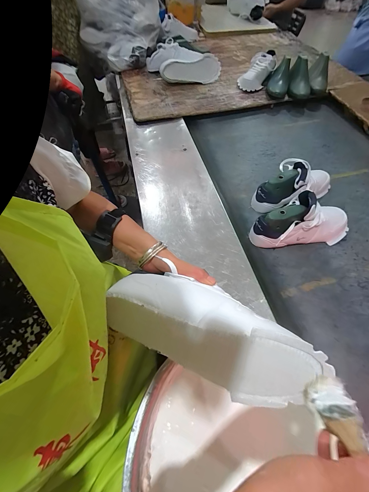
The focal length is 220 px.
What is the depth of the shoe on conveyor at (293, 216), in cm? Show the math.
Edges: (248, 233), (348, 228)
Real size parallel to the image plane ≈ 27.3 cm
Size in the image = √((348 − 248)² + (233 − 228)²) = 100 px
Depth = focal length × real size ÷ size in the image = 220 × 27.3 ÷ 100 = 60.1 cm
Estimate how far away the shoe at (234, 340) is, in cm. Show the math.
Edges: (109, 288), (304, 402)
Real size parallel to the image plane ≈ 29.8 cm
Size in the image = √((304 − 109)² + (402 − 288)²) = 226 px
Depth = focal length × real size ÷ size in the image = 220 × 29.8 ÷ 226 = 29.0 cm
